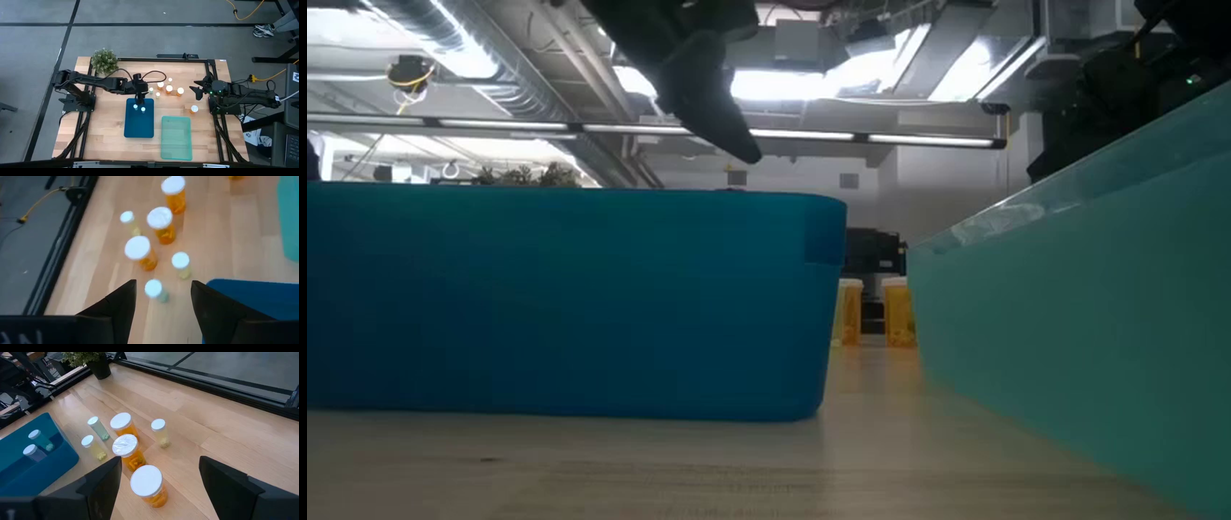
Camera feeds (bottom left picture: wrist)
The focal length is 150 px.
Up or down, and how much, to bring the fingers in line with the orange bottle at x=147, y=483 in the wrist camera picture? I need it in centimeters. 8.3 cm down
What's the remaining forward stroke to the orange bottle at x=147, y=483? I need it in centimeters. around 8.0 cm
Is the orange bottle at x=147, y=483 left or right of the robot hand? left
